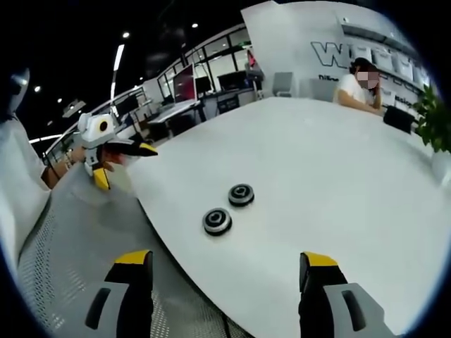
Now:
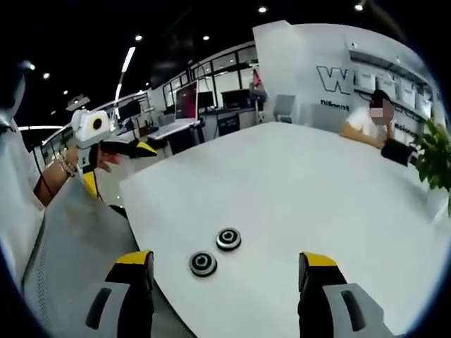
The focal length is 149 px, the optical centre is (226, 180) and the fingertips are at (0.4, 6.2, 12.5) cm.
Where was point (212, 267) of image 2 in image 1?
[226, 223]
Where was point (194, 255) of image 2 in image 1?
[207, 213]
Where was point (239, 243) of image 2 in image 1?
[252, 198]
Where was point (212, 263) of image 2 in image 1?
[226, 218]
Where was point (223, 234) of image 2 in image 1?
[235, 190]
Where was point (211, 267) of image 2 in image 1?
[225, 224]
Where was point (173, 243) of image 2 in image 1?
[184, 209]
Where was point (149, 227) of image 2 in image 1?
[158, 201]
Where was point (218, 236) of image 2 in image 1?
[230, 192]
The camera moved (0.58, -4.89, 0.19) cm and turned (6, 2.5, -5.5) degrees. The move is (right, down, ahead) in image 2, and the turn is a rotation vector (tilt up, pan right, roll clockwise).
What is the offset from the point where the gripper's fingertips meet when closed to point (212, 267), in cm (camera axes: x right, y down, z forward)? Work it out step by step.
Same point in image 1: (226, 223)
Lens distortion: too large to triangulate
Depth ~ 19.4 cm
Right of the camera ~ -2.2 cm
Down from the camera ~ 13.0 cm
Offset = (right, down, depth) - fingertips = (-2.2, 13.0, 19.4) - (0.4, 6.2, 12.5) = (-2.6, 6.8, 6.9) cm
If I closed now, would that point be between the fingertips? no
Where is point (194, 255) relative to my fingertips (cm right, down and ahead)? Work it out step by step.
Same point in image 1: (207, 213)
Lens distortion: too large to triangulate
Depth ~ 21.4 cm
Right of the camera ~ -5.3 cm
Down from the camera ~ 12.1 cm
Offset = (right, down, depth) - fingertips = (-5.3, 12.1, 21.4) - (0.4, 6.2, 12.5) = (-5.7, 5.9, 8.9) cm
If I closed now, would that point be between the fingertips? no
